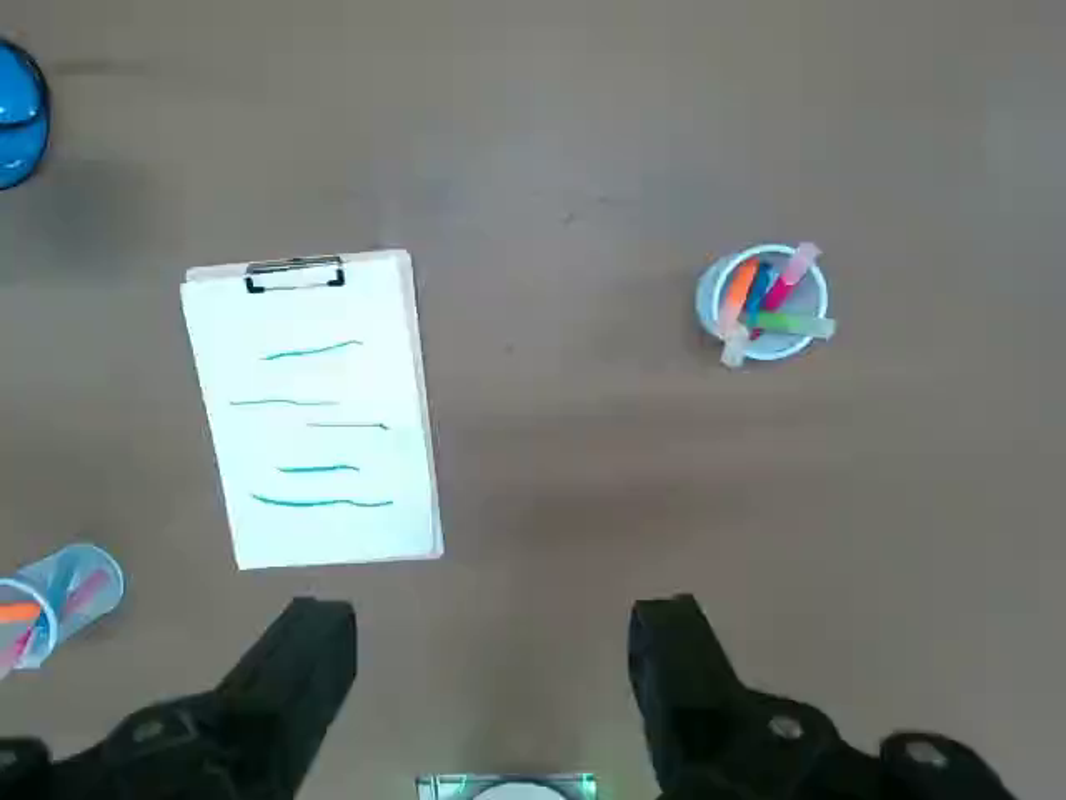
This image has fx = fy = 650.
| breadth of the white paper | 8.9 in |
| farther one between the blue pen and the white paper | The white paper |
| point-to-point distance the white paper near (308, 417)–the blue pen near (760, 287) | 17.4 in |
